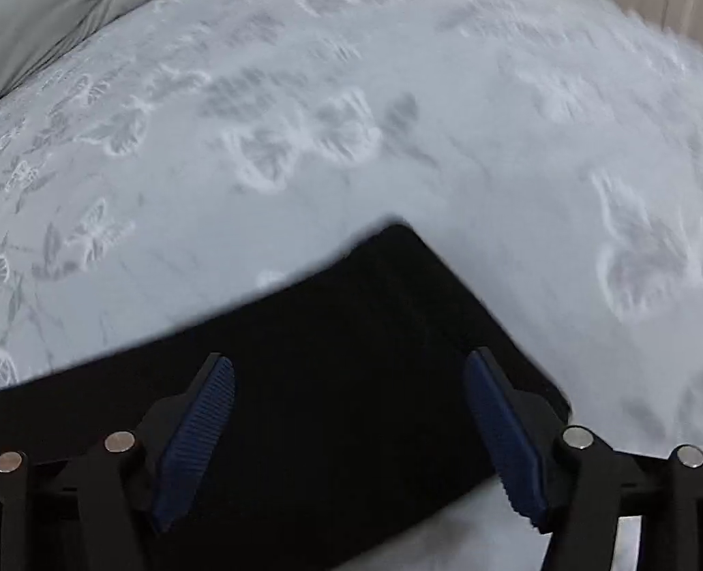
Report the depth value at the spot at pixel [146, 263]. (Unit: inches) approximately 9.6 in
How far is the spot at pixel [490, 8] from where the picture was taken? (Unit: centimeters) approximately 35.6 cm
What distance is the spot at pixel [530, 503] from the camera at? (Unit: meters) approximately 0.068 m
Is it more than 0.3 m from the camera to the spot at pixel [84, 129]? yes
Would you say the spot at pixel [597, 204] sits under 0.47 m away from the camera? yes
